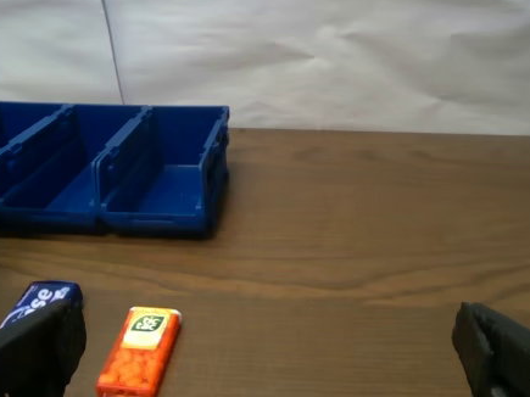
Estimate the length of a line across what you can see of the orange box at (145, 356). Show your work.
Physical span ~ 3.6 cm
Edges: (115, 345), (165, 364)
Span in the image = sqrt((165 - 115)**2 + (364 - 345)**2) = 53 px
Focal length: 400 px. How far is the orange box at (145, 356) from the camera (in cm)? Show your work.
Distance = focal length * physical span / span in the image = 400 * 3.6 / 53 = 27.2 cm
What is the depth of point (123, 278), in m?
0.342
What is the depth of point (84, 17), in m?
0.533
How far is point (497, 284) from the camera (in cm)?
33.7
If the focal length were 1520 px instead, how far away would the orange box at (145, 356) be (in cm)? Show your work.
Distance = focal length * physical span / span in the image = 1520 * 3.6 / 53 = 103.2 cm
